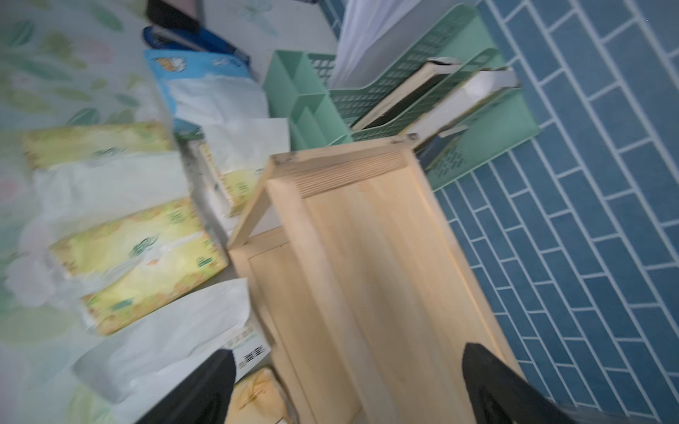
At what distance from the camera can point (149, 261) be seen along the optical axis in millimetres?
263

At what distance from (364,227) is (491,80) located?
283 millimetres

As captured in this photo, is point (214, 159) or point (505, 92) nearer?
point (214, 159)

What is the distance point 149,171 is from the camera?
285mm

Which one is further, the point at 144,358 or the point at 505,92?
the point at 505,92

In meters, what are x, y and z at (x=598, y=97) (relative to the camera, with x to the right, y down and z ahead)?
(0.402, -0.181, 0.374)

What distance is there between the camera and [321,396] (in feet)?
1.08

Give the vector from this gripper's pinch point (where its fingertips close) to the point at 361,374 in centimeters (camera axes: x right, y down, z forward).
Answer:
(1.2, 4.8, 6.8)

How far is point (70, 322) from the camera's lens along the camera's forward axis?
0.24 m

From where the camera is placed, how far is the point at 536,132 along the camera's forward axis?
427 mm

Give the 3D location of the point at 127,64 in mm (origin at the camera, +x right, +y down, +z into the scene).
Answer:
(-324, -217, 357)

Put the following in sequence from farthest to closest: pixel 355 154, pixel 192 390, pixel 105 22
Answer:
pixel 105 22 → pixel 355 154 → pixel 192 390

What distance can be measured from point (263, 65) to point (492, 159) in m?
0.52

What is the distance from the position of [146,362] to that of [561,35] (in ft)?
2.23

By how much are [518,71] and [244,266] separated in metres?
0.56

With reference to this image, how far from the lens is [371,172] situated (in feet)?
0.75

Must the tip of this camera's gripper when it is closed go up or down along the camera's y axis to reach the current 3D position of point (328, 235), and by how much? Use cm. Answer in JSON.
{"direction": "up", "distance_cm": 3.9}

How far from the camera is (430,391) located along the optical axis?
195 millimetres

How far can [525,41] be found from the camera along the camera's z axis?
0.41m

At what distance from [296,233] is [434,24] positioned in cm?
42.2

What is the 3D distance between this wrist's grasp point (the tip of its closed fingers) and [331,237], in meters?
0.10

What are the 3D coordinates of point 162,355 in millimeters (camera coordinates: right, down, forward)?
(-171, 119, 224)

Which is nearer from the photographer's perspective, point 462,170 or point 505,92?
point 505,92

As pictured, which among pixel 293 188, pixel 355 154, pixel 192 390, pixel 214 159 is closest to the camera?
pixel 192 390

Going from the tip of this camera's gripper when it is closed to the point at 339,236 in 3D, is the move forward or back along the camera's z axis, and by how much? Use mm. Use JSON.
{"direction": "forward", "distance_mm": 97}

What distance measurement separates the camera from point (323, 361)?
0.35 m

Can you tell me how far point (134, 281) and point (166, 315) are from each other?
74 millimetres
